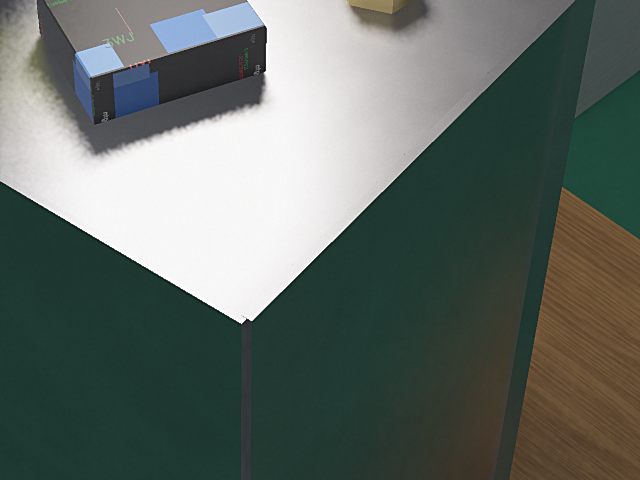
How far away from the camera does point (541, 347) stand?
1653 millimetres

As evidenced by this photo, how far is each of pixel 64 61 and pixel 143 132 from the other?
0.054 meters

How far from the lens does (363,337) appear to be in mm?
921

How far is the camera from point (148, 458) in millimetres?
926

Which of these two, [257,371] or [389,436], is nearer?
[257,371]

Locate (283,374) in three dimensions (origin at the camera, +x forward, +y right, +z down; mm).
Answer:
(857, -17, 61)

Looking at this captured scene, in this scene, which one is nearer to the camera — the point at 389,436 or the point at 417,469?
the point at 389,436

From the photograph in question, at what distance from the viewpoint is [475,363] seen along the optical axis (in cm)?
109.6

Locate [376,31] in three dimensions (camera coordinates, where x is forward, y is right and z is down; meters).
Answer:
(0.929, 0.028, -0.103)

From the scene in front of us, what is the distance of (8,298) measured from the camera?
0.915 m

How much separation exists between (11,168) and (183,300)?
0.354 feet

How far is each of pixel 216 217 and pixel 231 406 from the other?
0.279ft

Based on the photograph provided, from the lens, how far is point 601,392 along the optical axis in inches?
63.84

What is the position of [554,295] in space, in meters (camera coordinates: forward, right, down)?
(1.695, 0.210, 0.050)

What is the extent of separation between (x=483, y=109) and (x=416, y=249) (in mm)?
76

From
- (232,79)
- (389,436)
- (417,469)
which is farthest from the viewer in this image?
(417,469)

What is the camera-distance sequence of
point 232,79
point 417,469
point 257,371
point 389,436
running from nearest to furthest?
point 257,371 → point 232,79 → point 389,436 → point 417,469

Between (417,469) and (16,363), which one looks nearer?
(16,363)

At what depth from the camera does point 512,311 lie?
1.109 m

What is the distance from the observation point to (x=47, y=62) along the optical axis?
906mm

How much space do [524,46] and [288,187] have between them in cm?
15.2

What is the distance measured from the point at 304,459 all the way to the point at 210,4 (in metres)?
0.227

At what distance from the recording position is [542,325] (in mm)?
1671
